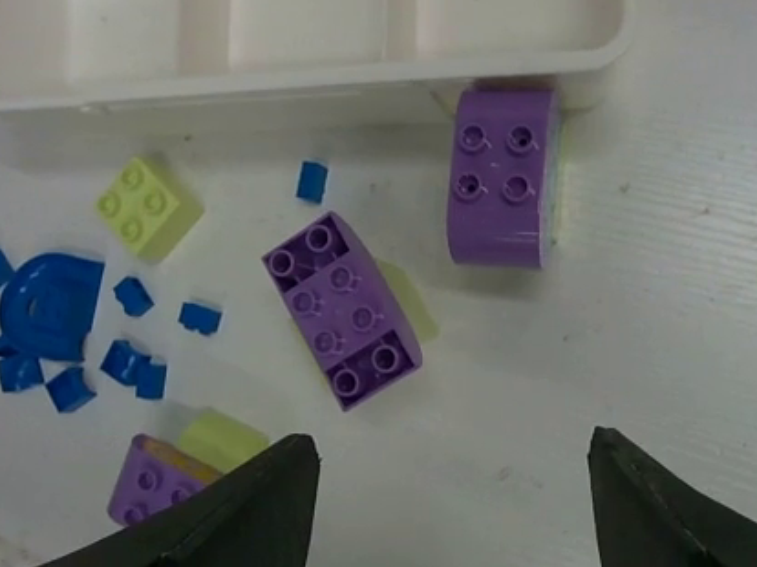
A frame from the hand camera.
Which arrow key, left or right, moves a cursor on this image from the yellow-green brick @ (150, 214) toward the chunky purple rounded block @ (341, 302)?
right

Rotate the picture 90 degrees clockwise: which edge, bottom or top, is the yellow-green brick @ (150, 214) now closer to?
top

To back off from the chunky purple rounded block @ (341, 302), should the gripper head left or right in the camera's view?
right

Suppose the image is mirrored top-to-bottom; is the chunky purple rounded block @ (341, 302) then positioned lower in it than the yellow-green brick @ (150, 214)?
no

